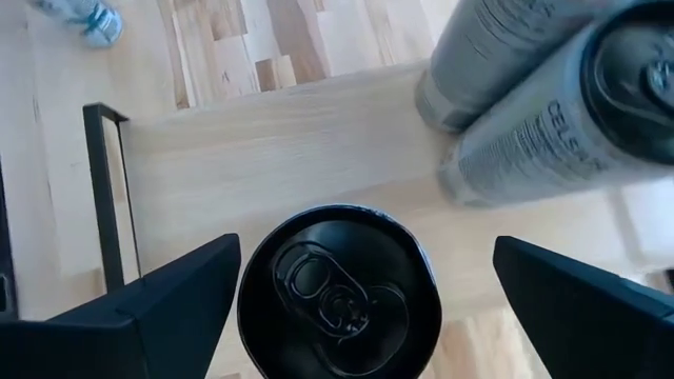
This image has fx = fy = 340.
<question>Is the Arctic Vibe can at <574, 136> within 10cm of the gripper fingertips along a straight line? Return JSON.</question>
<answer>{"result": true}</answer>
<question>if the gripper shifts left, is it moving away from the black lid at <628, 54>? Return JSON.</question>
<answer>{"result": true}</answer>
<question>If someone slid the Arctic Vibe can at <574, 136> over to the black lid at <628, 54>, would it travel up or down in the frame? Return JSON.</question>
<answer>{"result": "up"}</answer>
